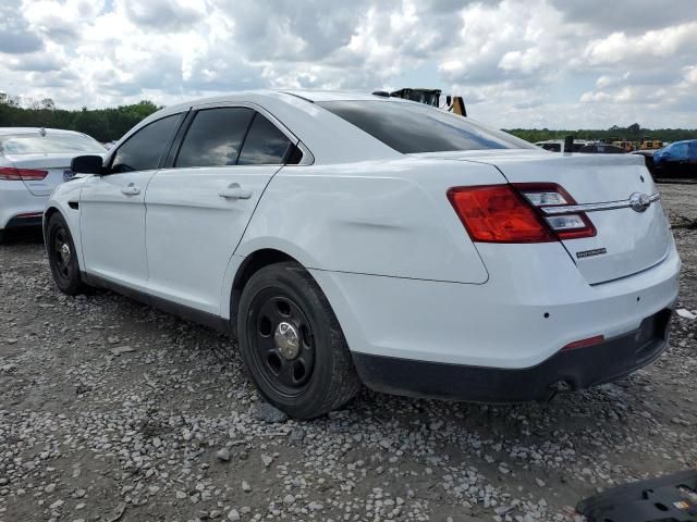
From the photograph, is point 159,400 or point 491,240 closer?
point 491,240

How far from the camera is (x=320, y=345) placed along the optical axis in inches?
96.1

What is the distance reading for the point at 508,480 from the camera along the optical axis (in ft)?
7.43

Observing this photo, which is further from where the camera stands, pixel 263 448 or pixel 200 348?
pixel 200 348

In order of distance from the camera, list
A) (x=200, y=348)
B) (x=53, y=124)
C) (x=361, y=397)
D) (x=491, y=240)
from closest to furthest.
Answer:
(x=491, y=240) → (x=361, y=397) → (x=200, y=348) → (x=53, y=124)

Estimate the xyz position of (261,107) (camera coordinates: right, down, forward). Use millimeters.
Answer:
(-453, -805, 2977)

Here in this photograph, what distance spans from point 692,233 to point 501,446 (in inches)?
246

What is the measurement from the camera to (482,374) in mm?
2057

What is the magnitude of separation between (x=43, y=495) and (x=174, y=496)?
51 centimetres

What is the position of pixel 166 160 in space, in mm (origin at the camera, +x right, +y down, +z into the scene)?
(-1137, -628, 3549)

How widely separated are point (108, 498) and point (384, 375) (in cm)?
116

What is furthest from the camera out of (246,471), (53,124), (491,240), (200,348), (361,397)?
(53,124)

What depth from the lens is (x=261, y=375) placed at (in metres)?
2.83

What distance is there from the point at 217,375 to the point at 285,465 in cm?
105

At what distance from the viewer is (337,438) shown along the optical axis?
8.45 feet

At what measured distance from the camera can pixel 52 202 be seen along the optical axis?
4.81 m

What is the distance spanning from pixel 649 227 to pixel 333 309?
1384 millimetres

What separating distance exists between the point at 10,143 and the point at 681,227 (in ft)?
29.2

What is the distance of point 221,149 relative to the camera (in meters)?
3.15

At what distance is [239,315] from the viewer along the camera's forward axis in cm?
287

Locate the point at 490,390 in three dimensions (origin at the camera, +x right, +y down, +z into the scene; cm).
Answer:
(52, 47, 207)

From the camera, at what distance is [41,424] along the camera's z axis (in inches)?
107

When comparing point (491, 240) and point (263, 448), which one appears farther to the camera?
point (263, 448)
